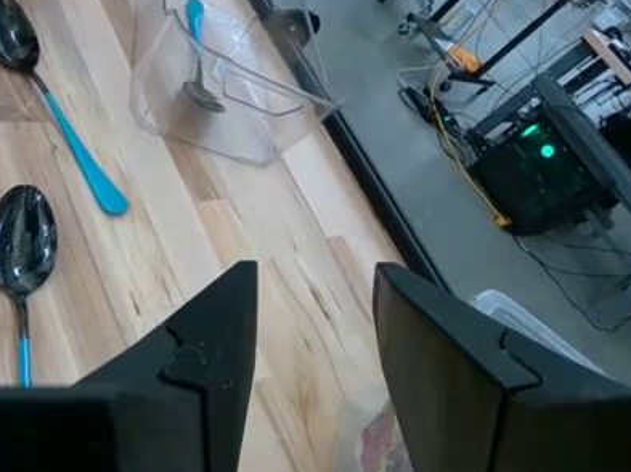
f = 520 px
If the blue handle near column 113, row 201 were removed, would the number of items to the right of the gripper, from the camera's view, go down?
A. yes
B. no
B
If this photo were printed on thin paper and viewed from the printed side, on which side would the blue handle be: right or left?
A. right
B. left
B
